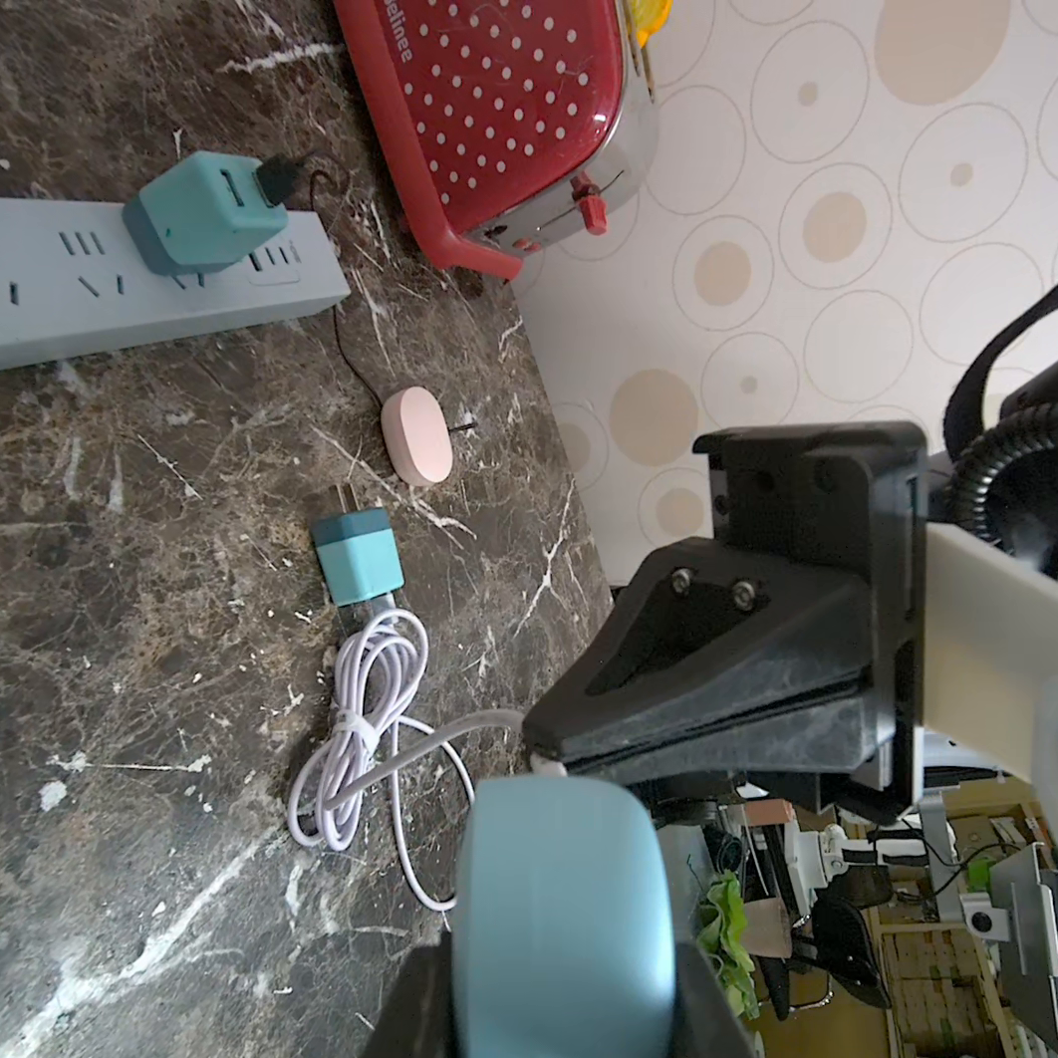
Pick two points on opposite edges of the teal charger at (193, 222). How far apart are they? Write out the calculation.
Actual size ~ 5.4 cm
Edges: (144, 257), (259, 176)
Size in the image = sqrt((259 - 144)**2 + (257 - 176)**2) = 141 px
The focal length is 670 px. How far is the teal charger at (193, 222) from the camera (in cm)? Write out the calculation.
Distance from the camera = focal length * actual size / size in the image = 670 * 5.4 / 141 = 25.7 cm
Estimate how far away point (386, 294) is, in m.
0.48
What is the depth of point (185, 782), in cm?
27.2
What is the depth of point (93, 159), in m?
0.29
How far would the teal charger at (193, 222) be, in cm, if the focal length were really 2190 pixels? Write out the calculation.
Distance from the camera = focal length * actual size / size in the image = 2190 * 5.4 / 141 = 83.9 cm
